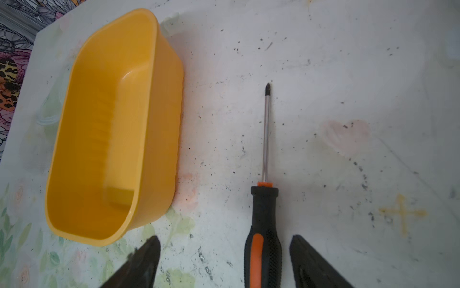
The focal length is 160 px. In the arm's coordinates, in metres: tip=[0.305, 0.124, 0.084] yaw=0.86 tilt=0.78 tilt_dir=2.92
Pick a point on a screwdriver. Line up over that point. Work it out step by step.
Screwdriver: pixel (262, 246)
Spot straight below the gripper: (250, 222)
Error right in the image ≈ 0.011 m
Error up in the image ≈ -0.016 m
Image right, in the arm's axes = (cos(yaw), sin(yaw)) = (cos(0.86), sin(0.86)) = (0.652, 0.758)
Image up, in the arm's axes = (-sin(yaw), cos(yaw)) = (-0.758, 0.652)
Move = error right × image right + error up × image up = 0.011 × (0.652, 0.758) + (-0.016) × (-0.758, 0.652) = (0.019, -0.002) m
New position = tip + move = (0.305, 0.124) + (0.019, -0.002) = (0.324, 0.122) m
Distance to move = √(0.019² + (-0.002)²) = 0.019 m
Lined up before moving (within 0.02 m)? 0.019 < 0.02, so yes
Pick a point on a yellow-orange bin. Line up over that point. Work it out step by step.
Yellow-orange bin: pixel (112, 176)
Spot straight below the gripper: (250, 222)
Error right in the image ≈ -0.218 m
Error up in the image ≈ 0.043 m
Image right, in the arm's axes = (cos(yaw), sin(yaw)) = (cos(0.86), sin(0.86)) = (0.652, 0.758)
Image up, in the arm's axes = (-sin(yaw), cos(yaw)) = (-0.758, 0.652)
Move = error right × image right + error up × image up = -0.218 × (0.652, 0.758) + 0.043 × (-0.758, 0.652) = (-0.175, -0.137) m
New position = tip + move = (0.305, 0.124) + (-0.175, -0.137) = (0.130, -0.013) m
Distance to move = √((-0.175)² + (-0.137)²) = 0.222 m
Lined up before moving (within 0.02 m)? 0.222 ≥ 0.02, so no
